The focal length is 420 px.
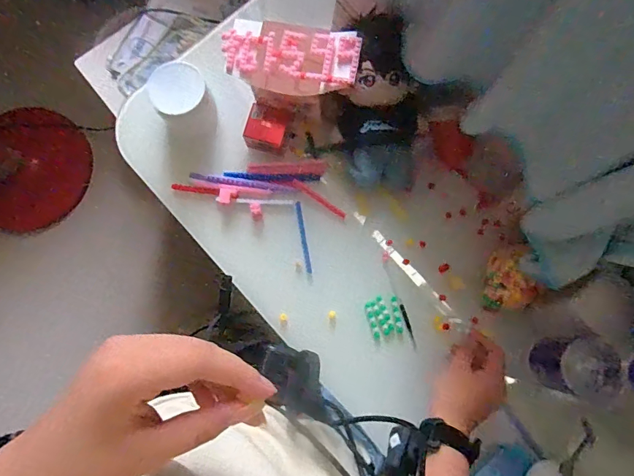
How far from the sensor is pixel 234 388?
22.2 cm

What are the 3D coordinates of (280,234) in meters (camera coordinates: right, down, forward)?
(-0.052, -0.005, 0.598)

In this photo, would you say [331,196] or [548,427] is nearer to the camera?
[548,427]

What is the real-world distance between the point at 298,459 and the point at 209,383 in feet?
0.511

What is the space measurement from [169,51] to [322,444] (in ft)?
2.436

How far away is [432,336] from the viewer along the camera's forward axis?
0.559m

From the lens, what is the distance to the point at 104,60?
2.644 feet

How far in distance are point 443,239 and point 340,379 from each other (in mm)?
233

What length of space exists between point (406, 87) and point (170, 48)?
0.501 meters

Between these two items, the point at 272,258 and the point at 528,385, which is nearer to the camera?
the point at 528,385

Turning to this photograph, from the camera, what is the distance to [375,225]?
59.5 cm

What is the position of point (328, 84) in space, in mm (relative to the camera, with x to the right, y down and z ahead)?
(14, -192, 528)

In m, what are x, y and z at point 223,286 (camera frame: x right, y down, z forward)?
(-0.129, 0.067, 0.586)

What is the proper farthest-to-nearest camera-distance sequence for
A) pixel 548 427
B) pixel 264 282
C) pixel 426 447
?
pixel 264 282
pixel 548 427
pixel 426 447

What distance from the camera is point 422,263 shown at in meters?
0.586

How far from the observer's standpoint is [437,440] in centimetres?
43.7

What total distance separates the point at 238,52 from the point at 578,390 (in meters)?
0.567

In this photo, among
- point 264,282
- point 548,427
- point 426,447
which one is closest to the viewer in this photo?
point 426,447

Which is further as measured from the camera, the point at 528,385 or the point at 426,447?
the point at 528,385

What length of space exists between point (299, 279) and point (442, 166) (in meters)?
0.247

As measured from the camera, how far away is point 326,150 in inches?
23.40

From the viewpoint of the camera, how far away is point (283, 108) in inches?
22.76

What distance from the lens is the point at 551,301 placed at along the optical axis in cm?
49.1
